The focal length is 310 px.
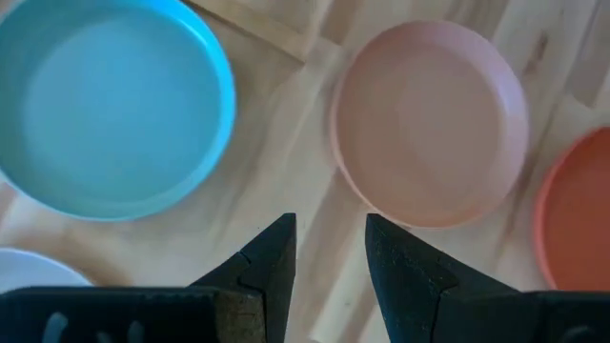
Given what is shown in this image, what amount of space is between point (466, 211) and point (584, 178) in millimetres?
140

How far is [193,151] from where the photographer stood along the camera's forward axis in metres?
0.259

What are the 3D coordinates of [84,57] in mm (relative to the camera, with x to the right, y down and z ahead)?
(-181, -95, 247)

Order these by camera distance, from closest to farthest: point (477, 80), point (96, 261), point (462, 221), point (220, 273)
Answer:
point (220, 273)
point (96, 261)
point (462, 221)
point (477, 80)

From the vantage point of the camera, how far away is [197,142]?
0.851 ft

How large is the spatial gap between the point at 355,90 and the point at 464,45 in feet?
0.384

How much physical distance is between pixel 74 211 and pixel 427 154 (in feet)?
0.985

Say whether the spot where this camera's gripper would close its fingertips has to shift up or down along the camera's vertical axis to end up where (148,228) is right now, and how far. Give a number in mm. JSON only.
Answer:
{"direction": "down", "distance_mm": 26}

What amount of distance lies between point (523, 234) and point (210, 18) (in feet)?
1.180

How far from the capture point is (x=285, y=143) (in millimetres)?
272

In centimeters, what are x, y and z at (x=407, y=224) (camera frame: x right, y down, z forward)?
(8.7, 4.3, 26.8)

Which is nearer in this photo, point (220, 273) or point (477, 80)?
point (220, 273)

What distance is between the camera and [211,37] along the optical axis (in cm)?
24.8

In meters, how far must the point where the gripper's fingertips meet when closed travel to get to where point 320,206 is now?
0.167

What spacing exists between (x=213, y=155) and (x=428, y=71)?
0.212 meters

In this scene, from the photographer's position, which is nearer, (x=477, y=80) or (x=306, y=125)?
(x=306, y=125)

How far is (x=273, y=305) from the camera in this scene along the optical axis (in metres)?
0.065

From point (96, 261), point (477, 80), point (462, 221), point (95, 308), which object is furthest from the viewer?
point (477, 80)

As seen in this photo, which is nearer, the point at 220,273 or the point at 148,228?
the point at 220,273

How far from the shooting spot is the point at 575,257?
30.3 centimetres

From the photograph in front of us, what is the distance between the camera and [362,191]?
10.47 inches

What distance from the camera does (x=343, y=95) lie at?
0.874 feet

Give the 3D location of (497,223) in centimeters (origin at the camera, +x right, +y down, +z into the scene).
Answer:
(18.7, 4.8, 30.1)

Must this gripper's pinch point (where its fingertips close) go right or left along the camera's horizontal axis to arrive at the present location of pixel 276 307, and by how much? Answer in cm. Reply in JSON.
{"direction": "left", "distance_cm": 1.7}

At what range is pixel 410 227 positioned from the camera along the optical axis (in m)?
0.269

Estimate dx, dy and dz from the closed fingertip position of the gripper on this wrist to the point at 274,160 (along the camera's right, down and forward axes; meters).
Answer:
(-0.038, -0.031, 0.161)

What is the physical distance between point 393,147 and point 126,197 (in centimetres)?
23.4
